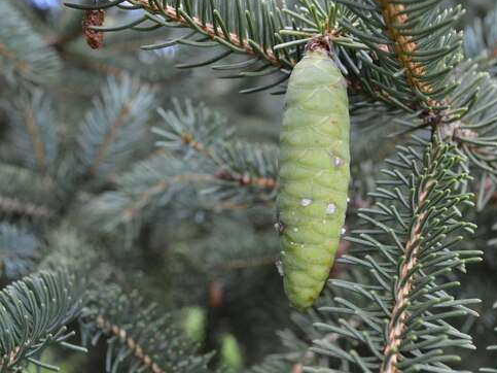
Question: What's the length of the vector from the small brown bud at (91, 32) to the green pine cone at (312, 175)?
[A] 20 cm
[B] 11 cm
[C] 3 cm
[D] 6 cm
Answer: B

Question: narrower than 2 cm, the small brown bud?
[A] No
[B] Yes
Answer: B

Question: If you measured the green pine cone at (312, 175) with a tape, what would you get along its longest side?
[A] 21 cm
[B] 10 cm
[C] 45 cm
Answer: B

Question: Let me know whether the green pine cone at (312, 175) exceeds 4 cm in width.
[A] Yes
[B] No
Answer: B

Question: How far away from the viewer does the small brown bud sit?
[A] 20 cm
[B] 34 cm
Answer: B

